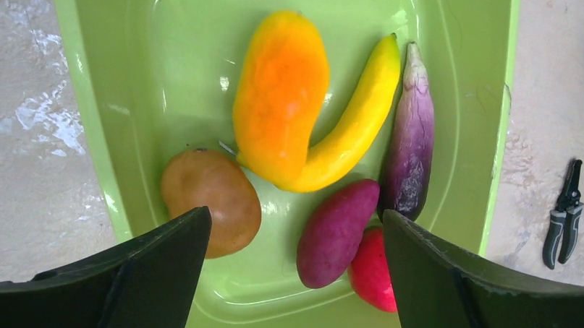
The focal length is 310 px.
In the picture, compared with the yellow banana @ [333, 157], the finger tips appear lower.
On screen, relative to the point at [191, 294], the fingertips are higher.
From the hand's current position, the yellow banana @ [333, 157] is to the right.
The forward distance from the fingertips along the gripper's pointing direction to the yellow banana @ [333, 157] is 9.1 centimeters.
